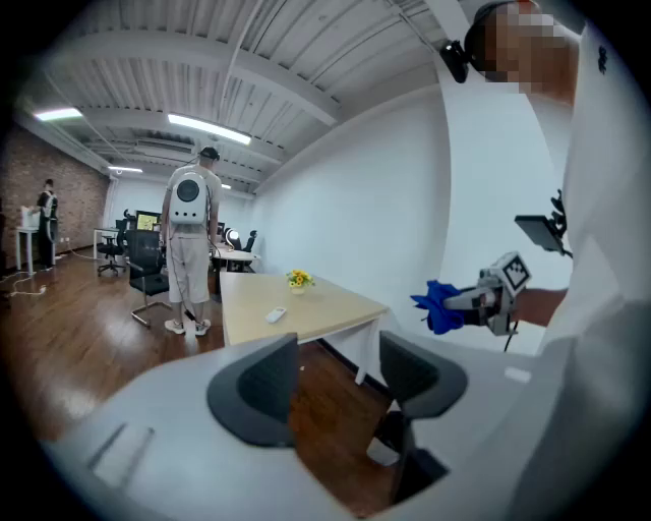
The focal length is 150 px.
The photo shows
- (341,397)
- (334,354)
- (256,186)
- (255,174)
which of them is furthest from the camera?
(256,186)

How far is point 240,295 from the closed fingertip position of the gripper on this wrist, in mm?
877

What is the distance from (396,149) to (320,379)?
6.456 ft

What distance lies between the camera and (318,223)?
5.744 feet

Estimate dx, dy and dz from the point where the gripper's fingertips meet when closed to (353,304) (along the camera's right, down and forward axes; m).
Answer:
(0.161, 0.265, 0.910)

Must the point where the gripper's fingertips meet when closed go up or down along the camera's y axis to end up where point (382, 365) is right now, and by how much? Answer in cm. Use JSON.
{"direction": "down", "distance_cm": 1.9}

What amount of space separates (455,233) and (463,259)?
137 millimetres

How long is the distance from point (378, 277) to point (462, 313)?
2.914ft

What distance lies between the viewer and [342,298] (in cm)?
110.9

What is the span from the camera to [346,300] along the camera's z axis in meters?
1.083

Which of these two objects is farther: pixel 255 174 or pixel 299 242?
pixel 255 174

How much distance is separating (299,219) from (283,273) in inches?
34.81

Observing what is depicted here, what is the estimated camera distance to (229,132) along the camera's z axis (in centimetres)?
137.3

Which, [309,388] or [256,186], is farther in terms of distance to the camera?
[256,186]

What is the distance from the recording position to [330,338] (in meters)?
1.397

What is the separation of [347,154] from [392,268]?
1.295 meters

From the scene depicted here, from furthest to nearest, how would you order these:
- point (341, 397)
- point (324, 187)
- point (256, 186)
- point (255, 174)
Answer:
point (256, 186)
point (255, 174)
point (324, 187)
point (341, 397)

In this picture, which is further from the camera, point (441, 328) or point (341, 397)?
point (341, 397)

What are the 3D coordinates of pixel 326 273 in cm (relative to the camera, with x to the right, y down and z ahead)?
(-2.9, 15.5, 158.9)

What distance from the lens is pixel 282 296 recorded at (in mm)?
937

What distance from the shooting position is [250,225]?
4478mm

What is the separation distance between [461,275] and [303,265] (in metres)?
1.640

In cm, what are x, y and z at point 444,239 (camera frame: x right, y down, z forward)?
(68.8, -11.2, 79.0)

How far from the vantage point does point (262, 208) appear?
360.1 centimetres

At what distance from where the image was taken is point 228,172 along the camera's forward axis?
3.388m

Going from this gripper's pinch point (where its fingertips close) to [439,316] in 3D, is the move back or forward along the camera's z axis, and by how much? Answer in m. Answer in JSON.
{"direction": "forward", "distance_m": 0.144}

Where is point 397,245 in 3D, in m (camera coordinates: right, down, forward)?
(0.480, -0.089, 1.024)
